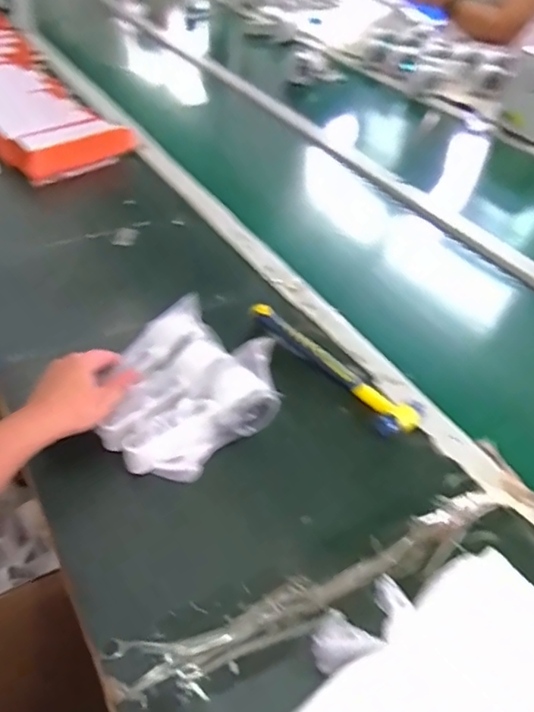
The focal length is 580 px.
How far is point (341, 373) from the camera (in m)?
0.682
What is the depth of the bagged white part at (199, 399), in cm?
61.1
